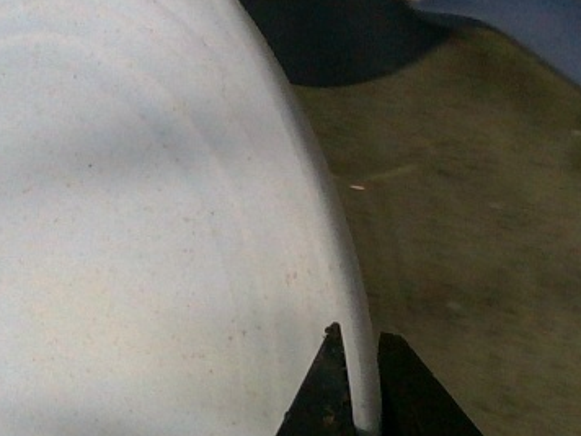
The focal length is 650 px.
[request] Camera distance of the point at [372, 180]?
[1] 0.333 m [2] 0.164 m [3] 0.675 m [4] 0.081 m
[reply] [1] 0.333 m
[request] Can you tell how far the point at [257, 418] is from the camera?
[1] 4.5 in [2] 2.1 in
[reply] [1] 4.5 in
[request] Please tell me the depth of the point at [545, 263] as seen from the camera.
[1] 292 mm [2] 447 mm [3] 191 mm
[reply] [1] 292 mm
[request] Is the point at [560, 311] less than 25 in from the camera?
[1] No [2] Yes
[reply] [2] Yes
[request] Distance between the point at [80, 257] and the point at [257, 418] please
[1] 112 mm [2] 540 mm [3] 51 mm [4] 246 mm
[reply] [3] 51 mm
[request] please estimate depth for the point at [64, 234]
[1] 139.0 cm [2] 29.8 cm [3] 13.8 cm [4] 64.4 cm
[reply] [3] 13.8 cm
